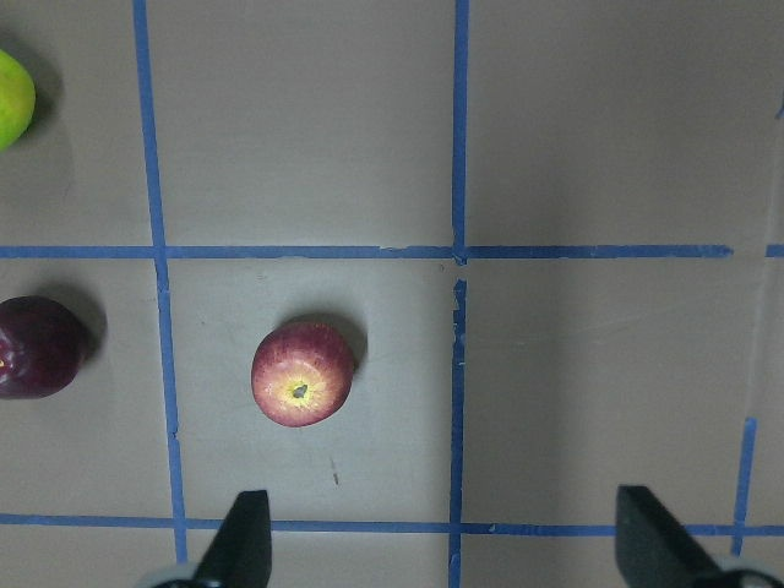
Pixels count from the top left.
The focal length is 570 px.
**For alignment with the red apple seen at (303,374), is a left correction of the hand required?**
Yep

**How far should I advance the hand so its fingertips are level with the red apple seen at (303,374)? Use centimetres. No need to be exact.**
24cm

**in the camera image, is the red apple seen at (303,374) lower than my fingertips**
Nope

